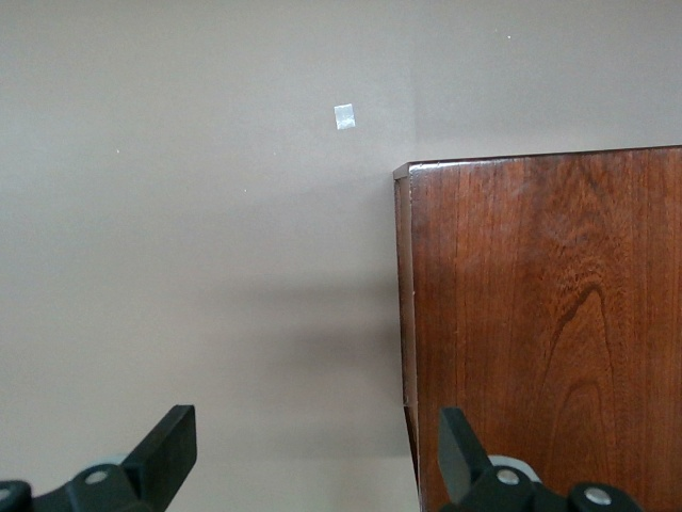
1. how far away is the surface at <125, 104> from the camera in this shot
553 millimeters
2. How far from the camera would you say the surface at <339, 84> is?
537 millimeters
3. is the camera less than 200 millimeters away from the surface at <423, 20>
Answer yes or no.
no
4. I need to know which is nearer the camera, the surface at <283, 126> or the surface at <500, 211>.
the surface at <500, 211>
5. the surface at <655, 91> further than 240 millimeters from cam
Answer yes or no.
yes
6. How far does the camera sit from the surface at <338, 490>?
638 millimeters
